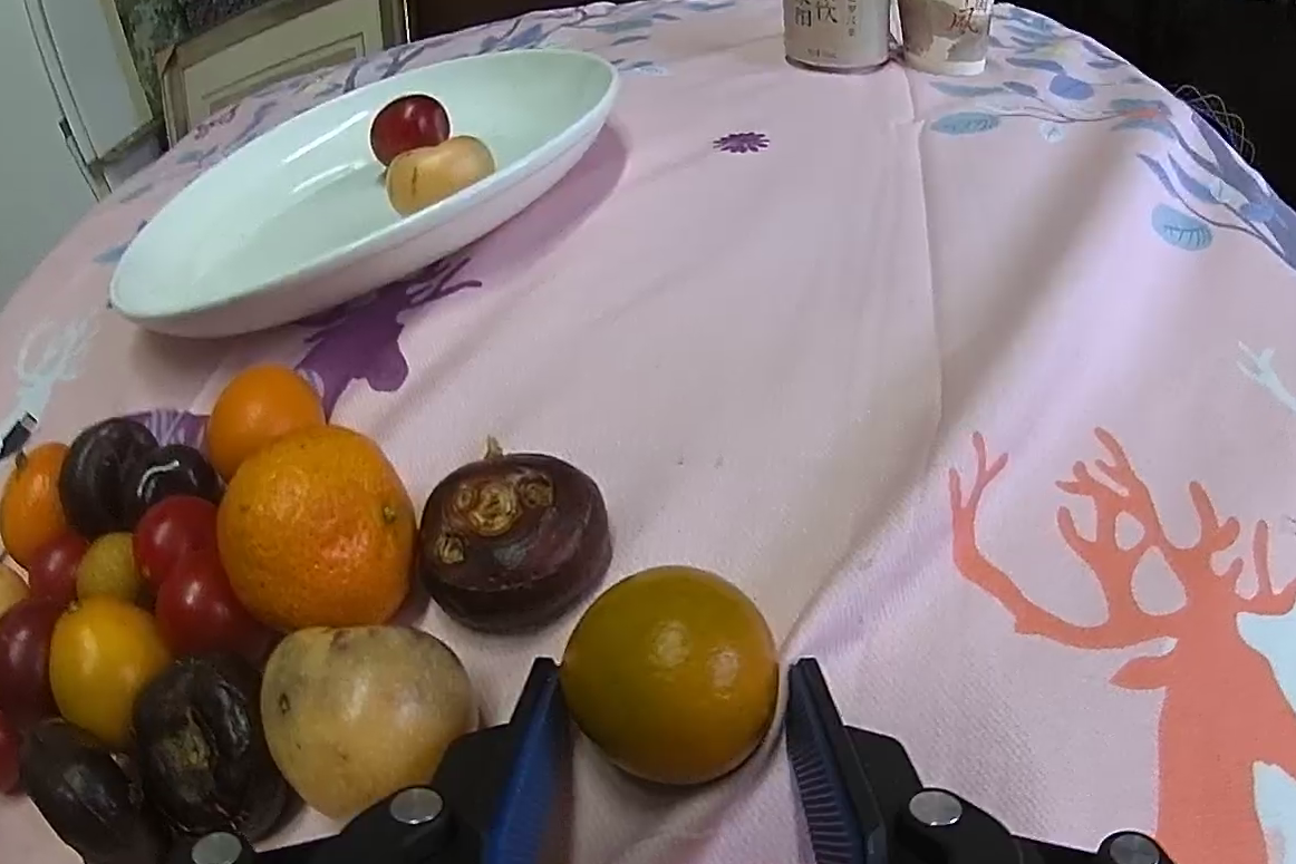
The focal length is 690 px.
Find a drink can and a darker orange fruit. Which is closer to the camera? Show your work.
Drink can: at (837, 1), depth ~ 30.4 cm
Darker orange fruit: at (667, 701), depth ~ 10.1 cm
Compare the depths: 10.1 < 30.4
Closer: darker orange fruit
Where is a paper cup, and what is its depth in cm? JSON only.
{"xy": [948, 5], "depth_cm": 29.7}
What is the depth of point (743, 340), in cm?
19.3
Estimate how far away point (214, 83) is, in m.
0.956
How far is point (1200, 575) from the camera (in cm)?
12.9
